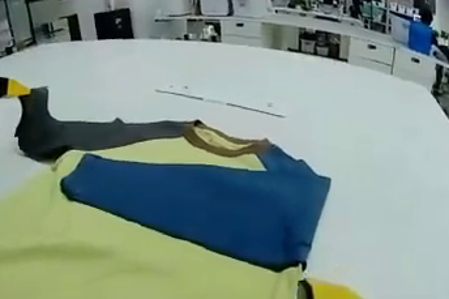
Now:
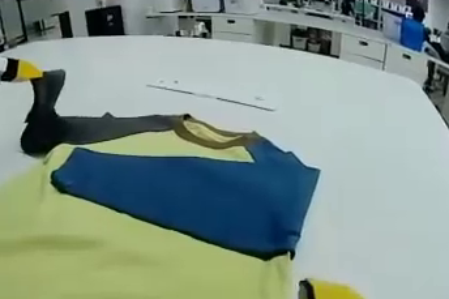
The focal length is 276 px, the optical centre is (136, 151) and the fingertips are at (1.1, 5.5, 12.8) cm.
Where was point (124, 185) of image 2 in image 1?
[134, 193]
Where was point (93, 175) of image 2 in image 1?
[103, 182]
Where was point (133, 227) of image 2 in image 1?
[143, 236]
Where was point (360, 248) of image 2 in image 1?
[370, 258]
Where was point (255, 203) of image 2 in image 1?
[265, 212]
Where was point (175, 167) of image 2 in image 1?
[185, 175]
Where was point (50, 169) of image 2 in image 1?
[59, 175]
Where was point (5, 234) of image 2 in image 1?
[13, 241]
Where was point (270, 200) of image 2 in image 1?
[281, 210]
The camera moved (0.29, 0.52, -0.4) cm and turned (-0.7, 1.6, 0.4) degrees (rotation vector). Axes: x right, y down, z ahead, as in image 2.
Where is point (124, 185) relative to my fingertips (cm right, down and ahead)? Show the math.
Same point in image 1: (134, 193)
Lens distortion: small
Without the rotation = (134, 193) rotated by (0.7, -1.6, -0.4) degrees = (127, 190)
Disparity in y = 190 − 185 = 5 px, too small to triangulate
Depth ≈ 32.0 cm
Right of the camera = (x − centre x) × depth / focal length = (124 − 136) × 32.0 / 276 = -1.4 cm
Down from the camera = (y − centre y) × depth / focal length = (185 − 151) × 32.0 / 276 = 3.9 cm
Offset = (right, down, depth) − fingertips = (-1.4, 3.9, 32.0) − (1.1, 5.5, 12.8) = (-2.5, -1.6, 19.2) cm
Is that point where the fingertips would close? no
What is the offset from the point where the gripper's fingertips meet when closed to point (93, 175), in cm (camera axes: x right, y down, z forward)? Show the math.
Same point in image 1: (103, 182)
Lens distortion: small
Without the rotation = (103, 182) rotated by (0.7, -1.6, -0.4) degrees = (95, 179)
Disparity in y = 179 − 175 = 4 px, too small to triangulate
Depth ≈ 34.2 cm
Right of the camera = (x − centre x) × depth / focal length = (93 − 136) × 34.2 / 276 = -5.3 cm
Down from the camera = (y − centre y) × depth / focal length = (175 − 151) × 34.2 / 276 = 3.0 cm
Offset = (right, down, depth) − fingertips = (-5.3, 3.0, 34.2) − (1.1, 5.5, 12.8) = (-6.4, -2.5, 21.4) cm
Is that point where the fingertips would close? no
